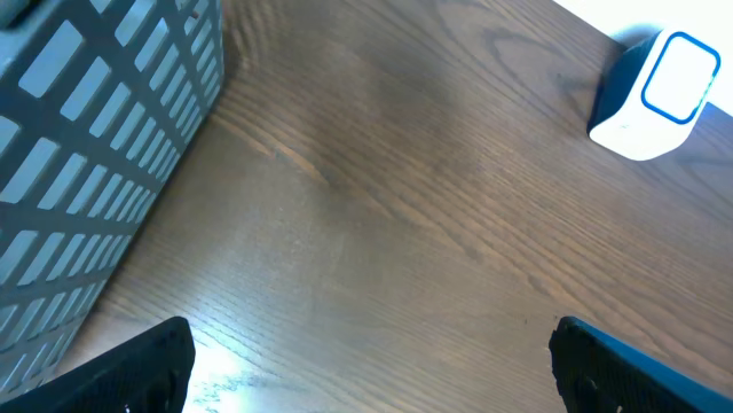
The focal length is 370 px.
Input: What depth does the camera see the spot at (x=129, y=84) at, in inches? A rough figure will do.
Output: 7
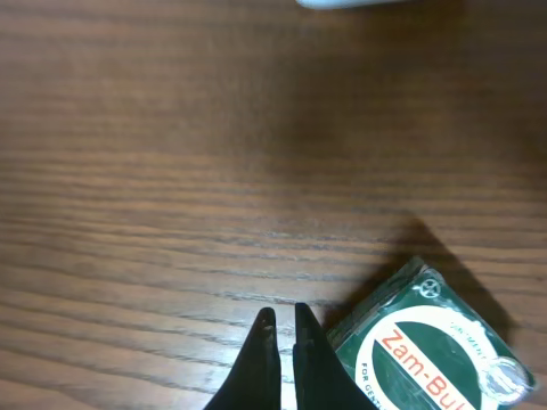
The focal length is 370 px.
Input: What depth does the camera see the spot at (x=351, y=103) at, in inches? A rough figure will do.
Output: 7
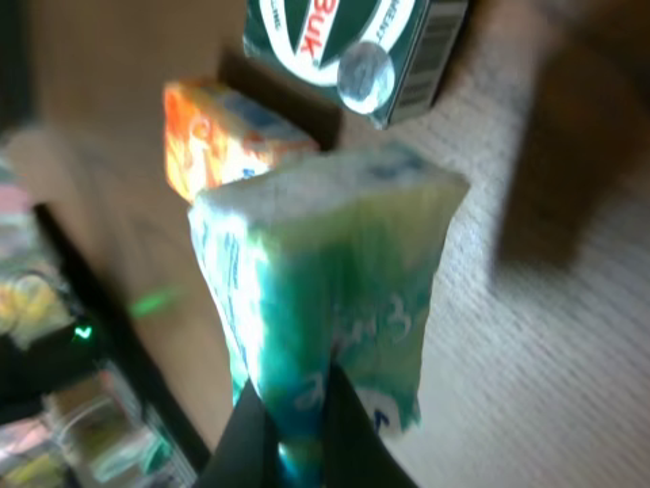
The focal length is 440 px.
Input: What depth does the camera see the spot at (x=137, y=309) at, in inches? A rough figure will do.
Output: 16
